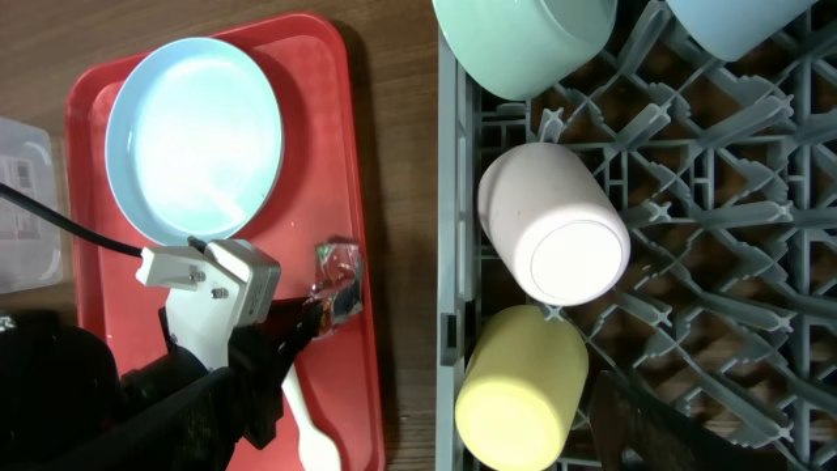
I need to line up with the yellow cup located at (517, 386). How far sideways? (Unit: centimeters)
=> Right by 5 cm
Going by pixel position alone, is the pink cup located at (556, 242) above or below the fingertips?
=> Above
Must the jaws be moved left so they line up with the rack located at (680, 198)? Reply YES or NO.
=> NO
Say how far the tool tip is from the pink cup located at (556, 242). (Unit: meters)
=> Roughly 0.12 m
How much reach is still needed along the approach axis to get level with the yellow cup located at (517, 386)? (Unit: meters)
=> Roughly 0.09 m
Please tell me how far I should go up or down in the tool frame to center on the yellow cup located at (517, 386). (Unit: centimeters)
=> Down by 9 cm
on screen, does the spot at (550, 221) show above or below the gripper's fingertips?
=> Above
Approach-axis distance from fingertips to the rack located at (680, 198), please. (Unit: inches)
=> Roughly 8 in
